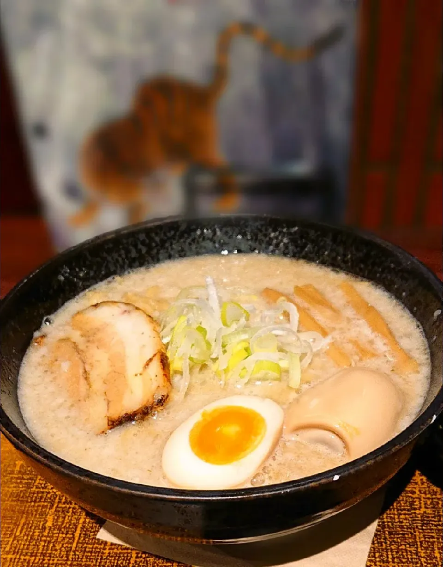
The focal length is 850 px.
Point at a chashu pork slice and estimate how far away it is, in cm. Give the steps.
Location: (121, 362)
Edge pixels: (108, 301), (133, 420)
Span in pixels = √((133 − 108)² + (420 − 301)²) = 122 px
Actual span ≈ 5.3 cm
Distance = focal length × actual span ÷ span in pixels = 850 × 5.3 ÷ 122 = 36.9 cm
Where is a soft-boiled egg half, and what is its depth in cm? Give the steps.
Location: (223, 443)
Edge pixels: (166, 476), (281, 409)
Span in pixels = √((281 − 166)² + (476 − 409)²) = 133 px
Actual span ≈ 5.3 cm
Distance = focal length × actual span ÷ span in pixels = 850 × 5.3 ÷ 133 = 33.9 cm
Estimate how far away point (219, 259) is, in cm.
47.0
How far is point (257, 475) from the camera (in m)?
0.330
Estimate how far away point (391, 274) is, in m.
0.413
